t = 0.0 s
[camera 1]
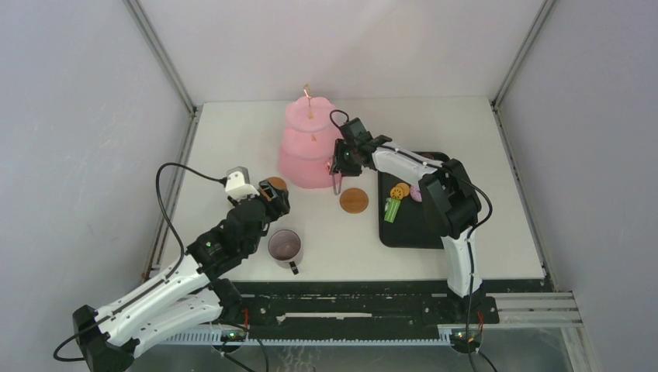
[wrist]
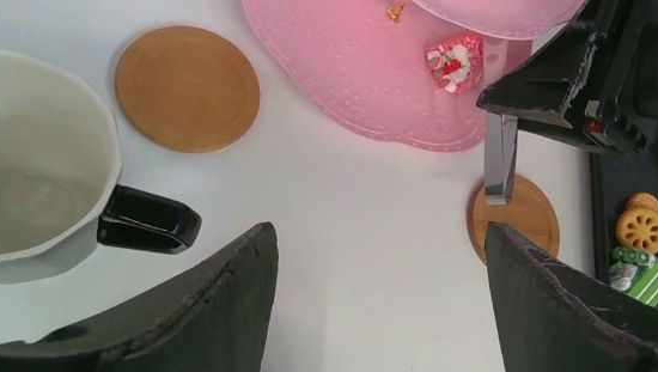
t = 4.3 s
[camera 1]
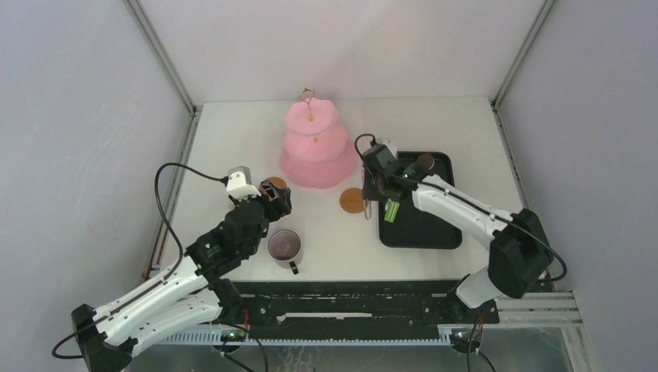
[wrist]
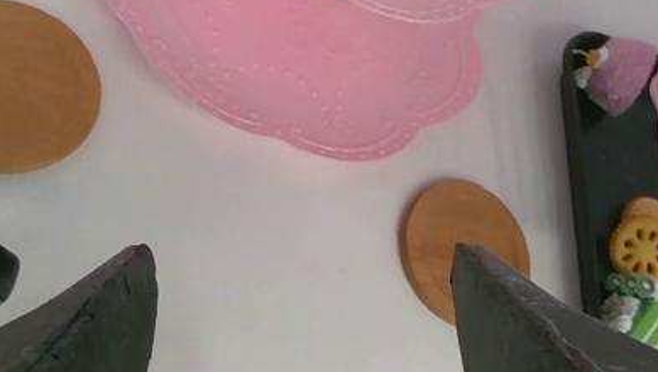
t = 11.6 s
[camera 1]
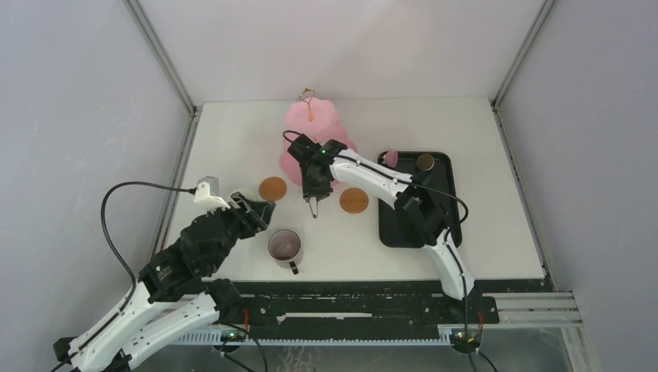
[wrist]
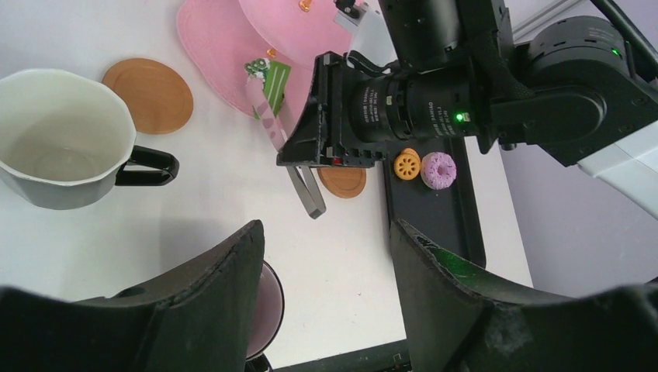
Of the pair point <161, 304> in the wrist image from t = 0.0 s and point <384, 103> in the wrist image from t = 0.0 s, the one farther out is point <384, 103> in the wrist image from t = 0.0 s.
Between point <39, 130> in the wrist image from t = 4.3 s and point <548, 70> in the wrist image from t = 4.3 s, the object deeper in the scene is point <548, 70> in the wrist image from t = 4.3 s.
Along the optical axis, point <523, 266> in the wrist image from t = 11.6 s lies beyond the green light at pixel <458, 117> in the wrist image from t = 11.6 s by fifty-one centimetres.
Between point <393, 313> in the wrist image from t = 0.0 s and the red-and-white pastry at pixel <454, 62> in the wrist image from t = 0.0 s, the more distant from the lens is the red-and-white pastry at pixel <454, 62> in the wrist image from t = 0.0 s.
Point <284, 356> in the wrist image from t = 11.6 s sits thirty-seven centimetres from the camera.
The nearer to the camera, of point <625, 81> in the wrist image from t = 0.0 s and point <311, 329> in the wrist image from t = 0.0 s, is point <625, 81> in the wrist image from t = 0.0 s.
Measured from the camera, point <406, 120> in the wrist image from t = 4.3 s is forty-three centimetres away.
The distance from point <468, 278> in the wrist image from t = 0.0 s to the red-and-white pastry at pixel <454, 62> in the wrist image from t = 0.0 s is eighteen centimetres.
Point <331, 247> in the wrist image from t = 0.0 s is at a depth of thirty-five centimetres.
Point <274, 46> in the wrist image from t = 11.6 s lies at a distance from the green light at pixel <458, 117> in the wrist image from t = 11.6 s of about twenty-two centimetres.
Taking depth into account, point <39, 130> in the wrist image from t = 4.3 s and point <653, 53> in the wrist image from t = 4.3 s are forty centimetres apart.
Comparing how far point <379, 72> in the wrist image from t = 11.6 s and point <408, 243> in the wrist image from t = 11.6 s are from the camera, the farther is point <379, 72> in the wrist image from t = 11.6 s.
